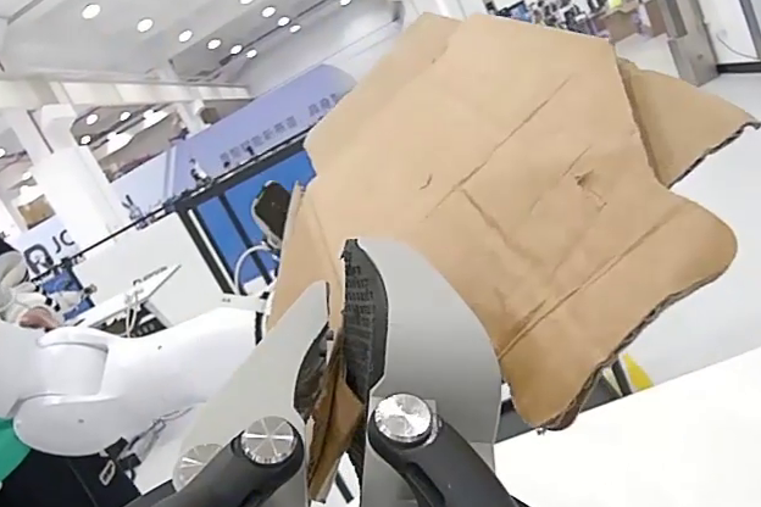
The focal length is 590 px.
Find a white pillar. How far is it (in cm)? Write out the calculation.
Location: (66, 168)
Endpoints: (38, 184), (94, 158)
Apparent size = √((94 − 38)² + (184 − 158)²) = 62 px
Physical size ≈ 54.9 cm
Distance = focal length × physical size / apparent size = 590 × 54.9 / 62 = 522.4 cm
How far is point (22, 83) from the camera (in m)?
5.399
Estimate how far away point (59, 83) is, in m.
5.652
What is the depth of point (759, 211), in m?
2.244
